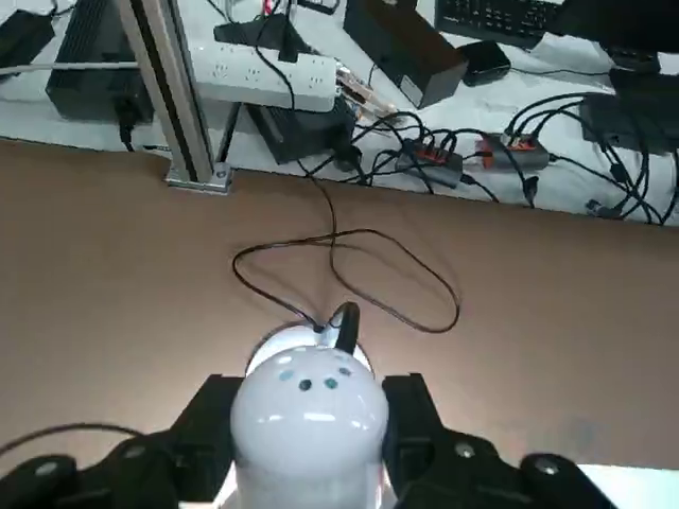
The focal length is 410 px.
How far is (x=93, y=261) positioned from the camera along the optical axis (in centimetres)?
48.4

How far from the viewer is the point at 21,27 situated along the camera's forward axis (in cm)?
61.1

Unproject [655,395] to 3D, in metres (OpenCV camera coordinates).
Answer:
(0.379, 0.166, 0.494)

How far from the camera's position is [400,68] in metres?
0.663

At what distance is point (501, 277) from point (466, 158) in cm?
18.5

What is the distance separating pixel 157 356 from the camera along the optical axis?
1.461 ft

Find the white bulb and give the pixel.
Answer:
(308, 419)

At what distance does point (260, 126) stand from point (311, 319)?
0.293 metres

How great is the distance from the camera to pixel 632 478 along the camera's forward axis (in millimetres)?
447

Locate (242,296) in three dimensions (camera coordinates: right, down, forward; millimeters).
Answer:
(-119, 45, 487)

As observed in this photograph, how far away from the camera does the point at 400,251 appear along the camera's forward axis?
540 mm

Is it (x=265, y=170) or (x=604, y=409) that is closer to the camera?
(x=604, y=409)

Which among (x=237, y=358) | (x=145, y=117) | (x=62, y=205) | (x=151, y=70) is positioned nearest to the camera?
(x=151, y=70)

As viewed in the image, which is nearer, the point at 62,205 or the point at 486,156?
the point at 62,205

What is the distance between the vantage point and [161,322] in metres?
0.462

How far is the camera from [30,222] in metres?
0.498

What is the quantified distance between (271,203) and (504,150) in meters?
0.335

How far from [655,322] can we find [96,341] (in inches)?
27.16
